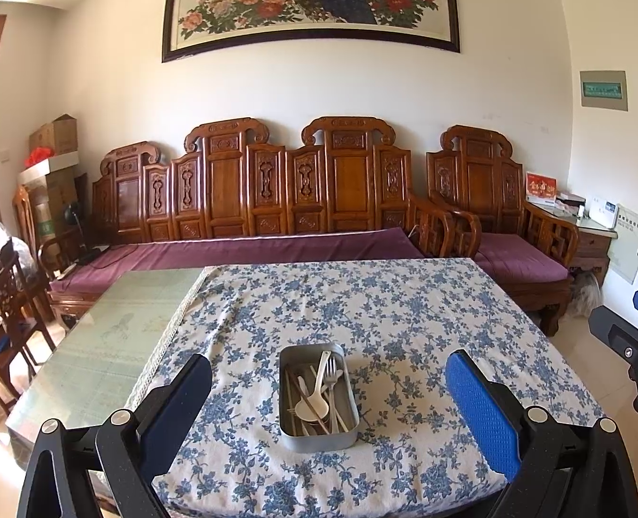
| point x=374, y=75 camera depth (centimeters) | 140.4 |
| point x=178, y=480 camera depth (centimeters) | 31.5 |
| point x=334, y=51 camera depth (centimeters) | 134.8 |
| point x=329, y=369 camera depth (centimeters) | 52.3 |
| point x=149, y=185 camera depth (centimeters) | 157.1 |
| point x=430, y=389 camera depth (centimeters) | 48.7 |
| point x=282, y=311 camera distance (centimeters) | 74.5 |
